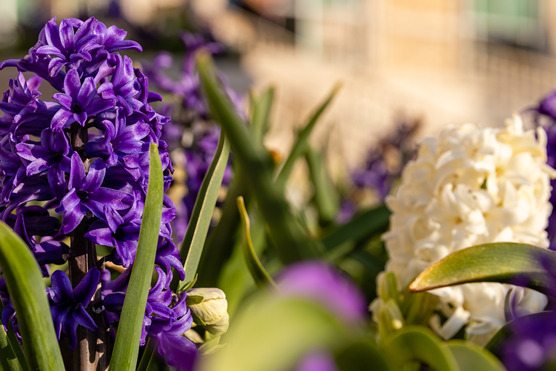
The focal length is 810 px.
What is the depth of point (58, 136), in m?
0.327
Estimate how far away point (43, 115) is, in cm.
33.6
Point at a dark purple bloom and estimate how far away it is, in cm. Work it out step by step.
Position in the image: (82, 172)
Opposite edges: (69, 18), (94, 327)
Span in pixels = √((94 - 69)² + (327 - 18)²) = 310 px
Actual span ≈ 12.9 cm
Depth = focal length · actual span / span in pixels = 810 · 12.9 / 310 = 33.7 cm
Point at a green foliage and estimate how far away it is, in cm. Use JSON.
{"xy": [492, 266], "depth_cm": 34.5}
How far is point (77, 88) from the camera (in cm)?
33.7
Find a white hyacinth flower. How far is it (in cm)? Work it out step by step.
Position in the image: (471, 215)
Opposite edges: (440, 334), (515, 115)
Span in pixels = √((515 - 440)² + (334 - 115)²) = 231 px
Actual span ≈ 13.2 cm
Depth = focal length · actual span / span in pixels = 810 · 13.2 / 231 = 46.3 cm
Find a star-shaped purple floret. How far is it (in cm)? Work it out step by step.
Position in the image: (72, 304)
Opposite edges: (70, 348), (87, 271)
Span in pixels = √((87 - 70)² + (348 - 271)²) = 79 px
Actual span ≈ 3.2 cm
Depth = focal length · actual span / span in pixels = 810 · 3.2 / 79 = 32.8 cm
